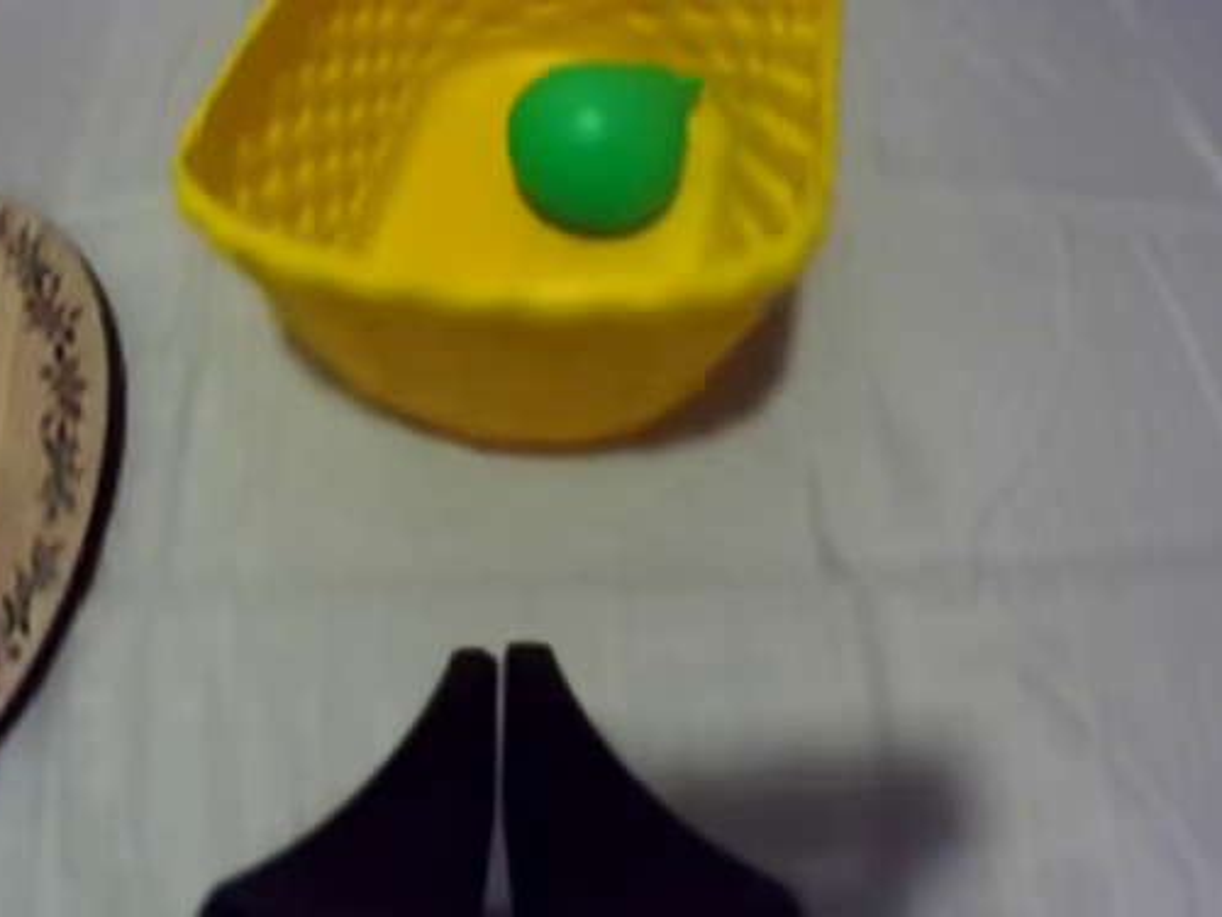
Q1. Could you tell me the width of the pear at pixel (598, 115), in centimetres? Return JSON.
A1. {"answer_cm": 6.4}

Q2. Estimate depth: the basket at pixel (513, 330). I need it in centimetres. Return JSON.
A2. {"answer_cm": 22.9}

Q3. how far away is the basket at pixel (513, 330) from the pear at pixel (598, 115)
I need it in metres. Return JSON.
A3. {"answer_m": 0.132}

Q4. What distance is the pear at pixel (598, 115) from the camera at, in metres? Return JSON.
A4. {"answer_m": 0.320}

